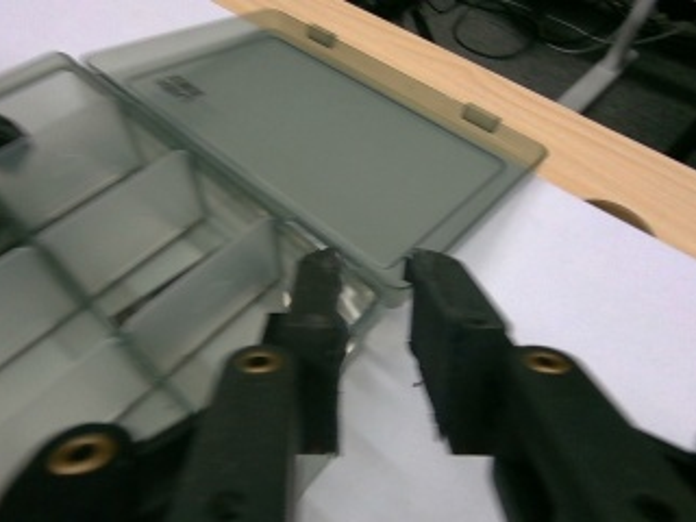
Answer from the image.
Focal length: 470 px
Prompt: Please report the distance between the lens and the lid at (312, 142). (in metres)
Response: about 0.25 metres

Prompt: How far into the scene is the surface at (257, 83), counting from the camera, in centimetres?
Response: about 27 centimetres

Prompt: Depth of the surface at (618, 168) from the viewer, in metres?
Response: about 0.29 metres

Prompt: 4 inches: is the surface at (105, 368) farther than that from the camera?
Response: yes

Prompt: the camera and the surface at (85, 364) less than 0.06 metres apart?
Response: no

